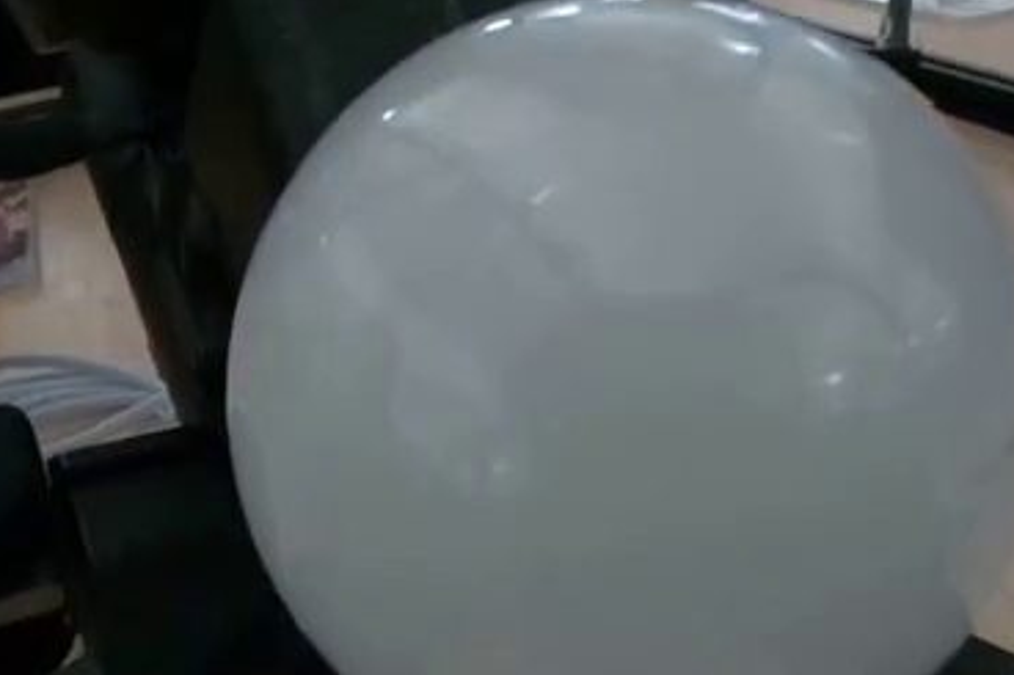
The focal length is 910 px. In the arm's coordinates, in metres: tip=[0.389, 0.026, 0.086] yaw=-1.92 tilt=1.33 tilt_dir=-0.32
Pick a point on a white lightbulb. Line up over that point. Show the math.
White lightbulb: pixel (632, 400)
Going straight down, the gripper lands: below the image
Offset right in the image: about 0.008 m
Offset up in the image: about -0.031 m (measured in the arm's xy plane; from this camera angle, the point appears above the landing spot)
Image right, in the arm's axes = (cos(yaw), sin(yaw)) = (cos(-1.92), sin(-1.92)) = (-0.342, -0.940)
Image up, in the arm's axes = (-sin(yaw), cos(yaw)) = (0.940, -0.342)
Move = offset right * image right + offset up * image up = 0.008 * (-0.342, -0.940) + (-0.031) * (0.940, -0.342) = (-0.032, 0.003) m
Goal = tip + move = (0.389, 0.026) + (-0.032, 0.003) = (0.357, 0.029) m
Length of the move = sqrt((-0.032)^2 + 0.003^2) = 0.032 m
Lined up before the move (within 0.02 m)? 0.032 >= 0.02, so no
